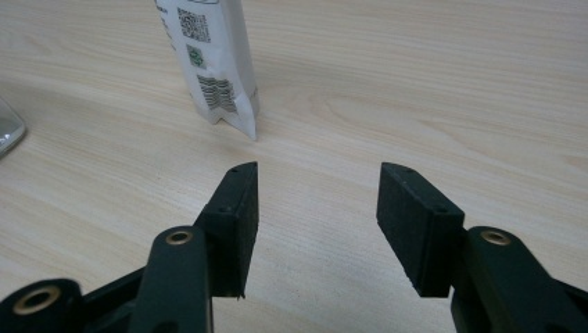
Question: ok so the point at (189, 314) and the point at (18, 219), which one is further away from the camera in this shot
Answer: the point at (18, 219)

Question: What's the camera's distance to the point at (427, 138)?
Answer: 8.0 inches

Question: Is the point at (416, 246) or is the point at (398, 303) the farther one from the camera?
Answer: the point at (398, 303)

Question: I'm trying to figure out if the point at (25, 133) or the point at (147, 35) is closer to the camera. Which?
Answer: the point at (25, 133)

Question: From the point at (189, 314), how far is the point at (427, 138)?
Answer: 7.6 inches

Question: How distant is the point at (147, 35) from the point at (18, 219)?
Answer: 8.8 inches

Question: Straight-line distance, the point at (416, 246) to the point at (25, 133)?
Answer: 11.0 inches

